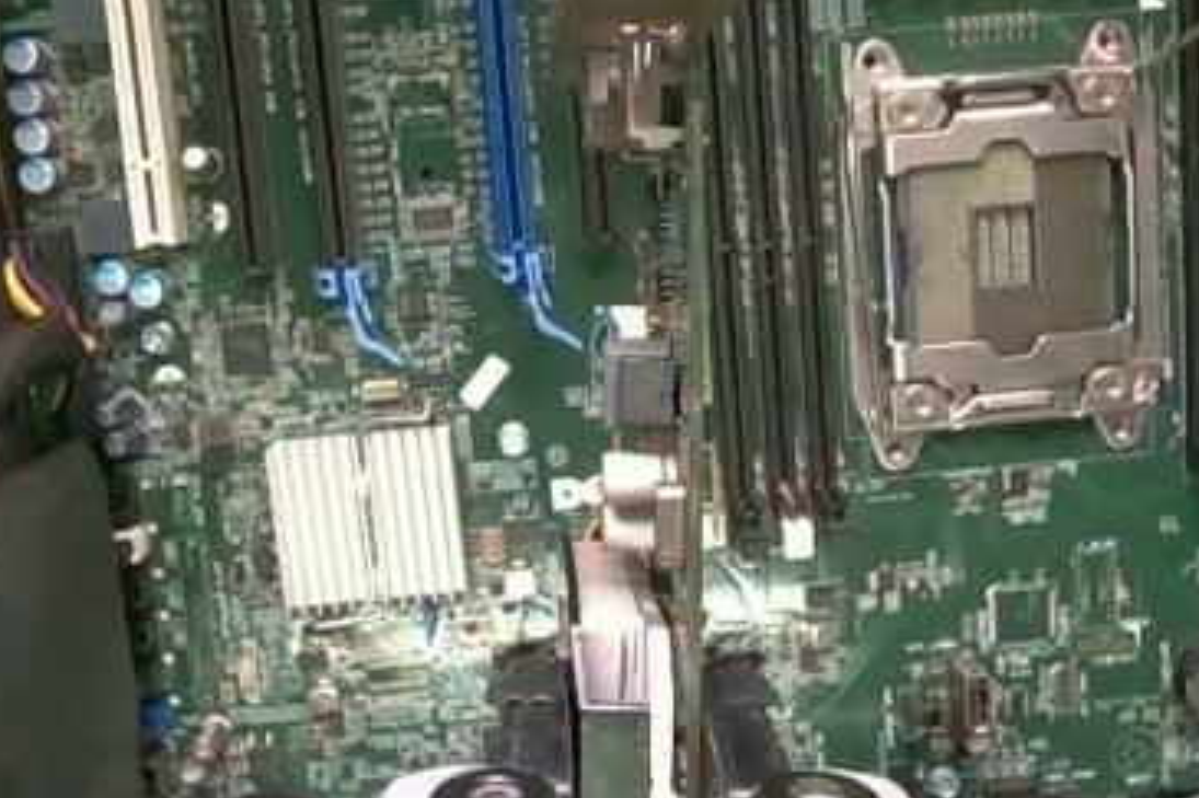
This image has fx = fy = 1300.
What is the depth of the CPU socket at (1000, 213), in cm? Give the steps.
Physical size ≈ 8.3 cm
Opposite edges: (990, 75), (1016, 422)
Apparent size = √((1016 - 990)² + (422 - 75)²) = 348 px
Distance from the camera = focal length · physical size / apparent size = 1300 · 8.3 / 348 = 31.0 cm
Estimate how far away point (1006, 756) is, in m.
0.327
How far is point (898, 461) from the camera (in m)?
0.316
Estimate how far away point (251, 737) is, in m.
0.321
